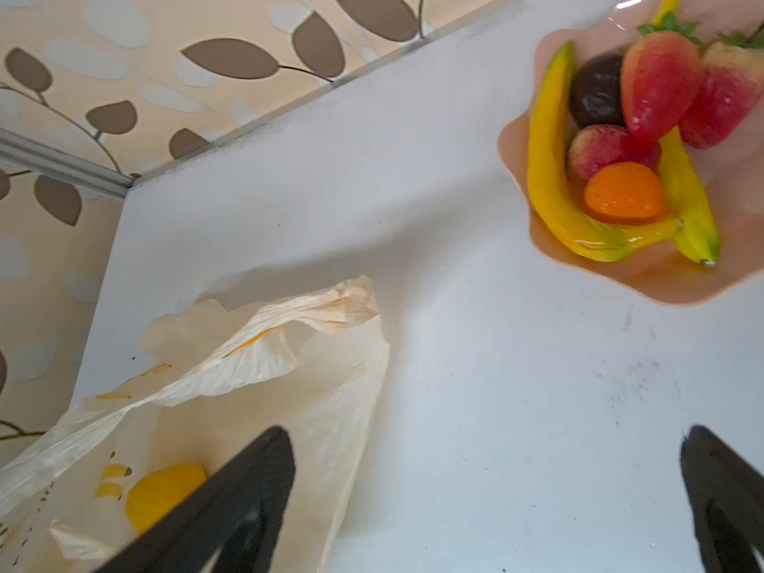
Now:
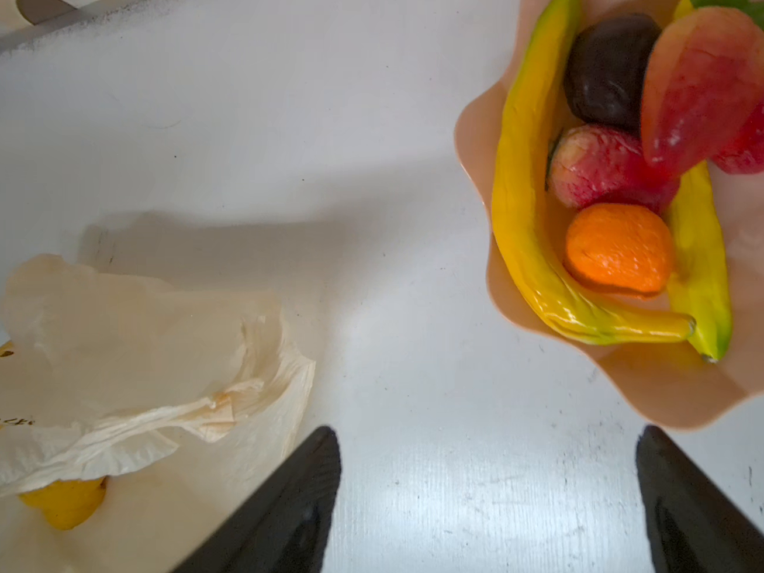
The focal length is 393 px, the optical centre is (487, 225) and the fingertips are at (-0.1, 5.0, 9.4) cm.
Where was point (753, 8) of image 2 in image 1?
[682, 29]
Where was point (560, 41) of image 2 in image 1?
[563, 78]
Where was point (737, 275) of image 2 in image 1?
[721, 215]
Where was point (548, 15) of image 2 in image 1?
[553, 63]
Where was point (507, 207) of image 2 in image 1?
[538, 179]
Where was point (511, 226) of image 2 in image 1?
[543, 188]
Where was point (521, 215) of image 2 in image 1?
[549, 181]
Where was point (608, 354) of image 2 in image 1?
[629, 274]
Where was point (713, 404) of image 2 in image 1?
[714, 289]
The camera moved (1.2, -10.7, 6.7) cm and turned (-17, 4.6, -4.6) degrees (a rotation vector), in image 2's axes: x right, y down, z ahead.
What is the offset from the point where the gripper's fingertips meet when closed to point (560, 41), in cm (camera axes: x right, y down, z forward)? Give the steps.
In image 1: (563, 78)
Lens distortion: small
Without the rotation = (563, 78) rotated by (17, -4.6, 4.6) degrees = (559, -66)
Parallax in y = -66 - 41 = -107 px
Pixels from centre = -66 - 225 = -291 px
Depth = (focal length * move down - pixels from centre * move ahead) / parallax = (393 * (-10.7) - (-291) * 6.7) / (-107) = (-4205.1 - (-1949.7)) / (-107) = -2255.4 / (-107) = 21.1 cm
Right of the camera ≈ 3.9 cm
Down from the camera ≈ -9.3 cm
Offset = (right, down, depth) - fingertips = (3.9, -9.3, 21.1) - (-0.1, 5.0, 9.4) = (4.0, -14.3, 11.7) cm
Would closing now pinch that exact spot? no
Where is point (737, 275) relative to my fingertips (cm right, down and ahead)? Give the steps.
In image 1: (721, 215)
Lens distortion: small
Without the rotation = (721, 215) rotated by (17, -4.6, 4.6) degrees = (694, 115)
Parallax in y = 115 - 275 = -160 px
Pixels from centre = 115 - 225 = -110 px
Depth = (focal length * move down - pixels from centre * move ahead) / parallax = (393 * (-10.7) - (-110) * 6.7) / (-160) = (-4205.1 - (-737)) / (-160) = -3468.1 / (-160) = 21.7 cm
Right of the camera ≈ 13.8 cm
Down from the camera ≈ 2.6 cm
Offset = (right, down, depth) - fingertips = (13.8, 2.6, 21.7) - (-0.1, 5.0, 9.4) = (13.9, -2.4, 12.3) cm
Would closing now pinch that exact spot? no
